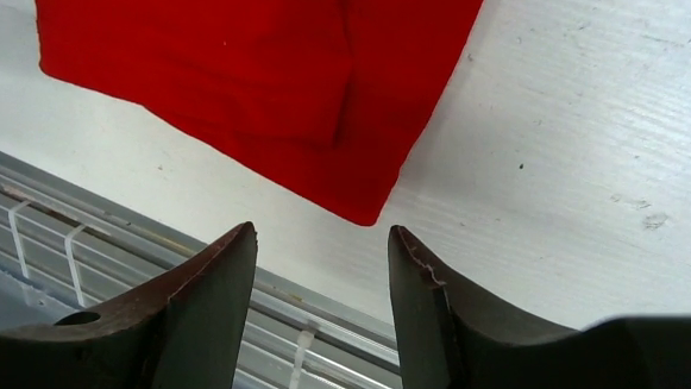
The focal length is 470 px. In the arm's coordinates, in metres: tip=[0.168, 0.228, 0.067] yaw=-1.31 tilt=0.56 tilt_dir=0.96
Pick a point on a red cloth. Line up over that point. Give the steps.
Red cloth: at (290, 26)
Where the gripper would land: (362, 186)
Offset right in the picture: about -0.028 m
Offset up in the picture: about 0.058 m
Picture right, in the arm's axes = (cos(yaw), sin(yaw)) = (cos(-1.31), sin(-1.31)) = (0.258, -0.966)
Picture up, in the arm's axes = (-sin(yaw), cos(yaw)) = (0.966, 0.258)
Move = offset right * picture right + offset up * picture up = -0.028 * (0.258, -0.966) + 0.058 * (0.966, 0.258) = (0.049, 0.042) m
Target = tip + move = (0.168, 0.228) + (0.049, 0.042) = (0.217, 0.270) m
Distance to move = sqrt(0.049^2 + 0.042^2) = 0.065 m
Lined up already (within 0.02 m)? 0.065 >= 0.02, so no
